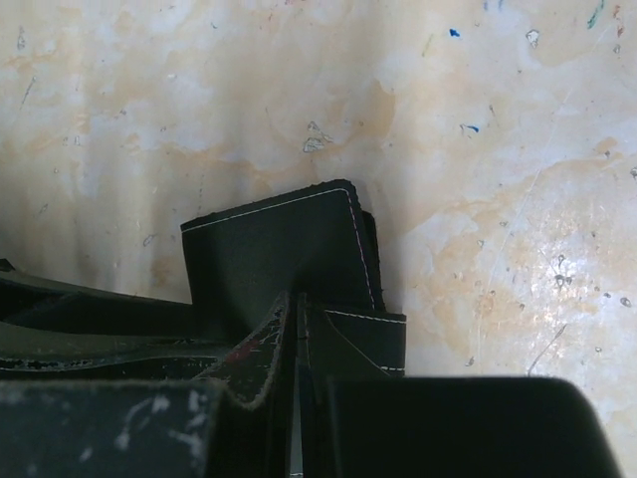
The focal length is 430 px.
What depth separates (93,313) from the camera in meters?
0.15

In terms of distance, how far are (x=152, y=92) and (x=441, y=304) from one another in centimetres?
14.9

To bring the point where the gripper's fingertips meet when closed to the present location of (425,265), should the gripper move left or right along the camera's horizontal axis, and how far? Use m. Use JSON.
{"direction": "right", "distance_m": 0.046}

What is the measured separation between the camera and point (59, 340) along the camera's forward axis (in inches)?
4.28

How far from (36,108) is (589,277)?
246 mm

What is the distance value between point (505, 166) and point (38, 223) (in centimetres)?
21.1

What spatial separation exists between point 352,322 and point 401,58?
9.7 centimetres

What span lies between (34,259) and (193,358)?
12.7 cm

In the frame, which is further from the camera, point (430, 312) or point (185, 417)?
point (430, 312)

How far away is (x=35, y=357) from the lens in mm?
97

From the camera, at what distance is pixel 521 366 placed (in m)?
0.15

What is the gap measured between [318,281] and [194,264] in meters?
0.05

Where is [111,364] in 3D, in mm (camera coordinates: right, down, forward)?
(-55, 34, 113)

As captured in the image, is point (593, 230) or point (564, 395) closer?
point (564, 395)

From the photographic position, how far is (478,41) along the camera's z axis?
151 millimetres

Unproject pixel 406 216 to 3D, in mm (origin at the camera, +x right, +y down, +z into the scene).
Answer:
(33, -8, 162)

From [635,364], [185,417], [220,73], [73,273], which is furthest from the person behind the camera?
[73,273]

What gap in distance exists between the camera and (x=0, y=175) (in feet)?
0.69

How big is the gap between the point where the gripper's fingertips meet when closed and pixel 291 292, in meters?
0.01

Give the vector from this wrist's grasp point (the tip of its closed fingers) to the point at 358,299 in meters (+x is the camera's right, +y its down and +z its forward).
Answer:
(0.021, 0.000, 0.005)

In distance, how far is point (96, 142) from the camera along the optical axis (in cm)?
19.5

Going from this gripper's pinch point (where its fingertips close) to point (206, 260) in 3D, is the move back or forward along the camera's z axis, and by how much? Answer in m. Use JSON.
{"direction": "forward", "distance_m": 0.021}

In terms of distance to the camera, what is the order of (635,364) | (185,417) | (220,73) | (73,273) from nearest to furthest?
(185,417) → (635,364) → (220,73) → (73,273)

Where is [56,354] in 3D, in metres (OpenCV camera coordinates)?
(-0.063, 0.028, 0.102)

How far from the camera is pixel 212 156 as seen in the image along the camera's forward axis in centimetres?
18.0

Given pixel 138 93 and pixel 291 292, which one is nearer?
pixel 291 292

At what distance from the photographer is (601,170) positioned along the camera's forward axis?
0.14 m
